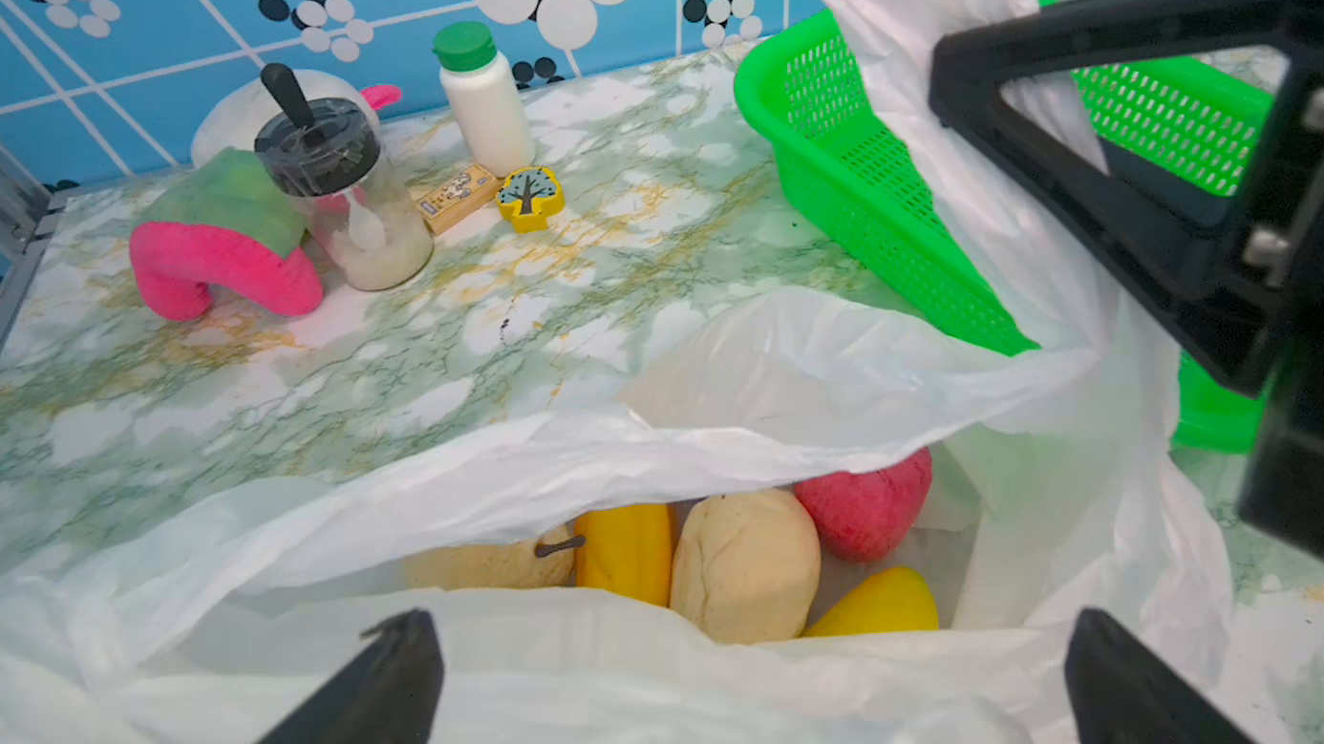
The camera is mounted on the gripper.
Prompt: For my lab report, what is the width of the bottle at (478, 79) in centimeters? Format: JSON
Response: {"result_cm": 5.0}

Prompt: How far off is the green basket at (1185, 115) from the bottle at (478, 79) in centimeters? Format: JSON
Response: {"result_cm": 49.9}

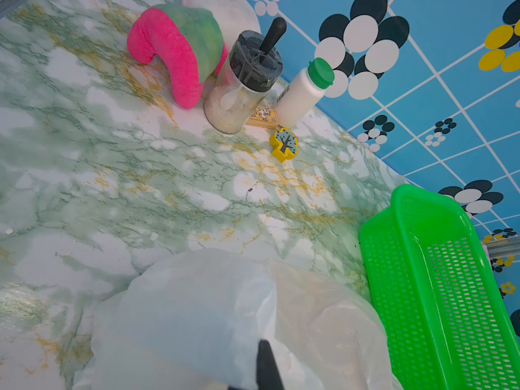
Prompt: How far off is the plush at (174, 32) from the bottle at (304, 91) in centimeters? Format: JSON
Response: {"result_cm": 19.3}

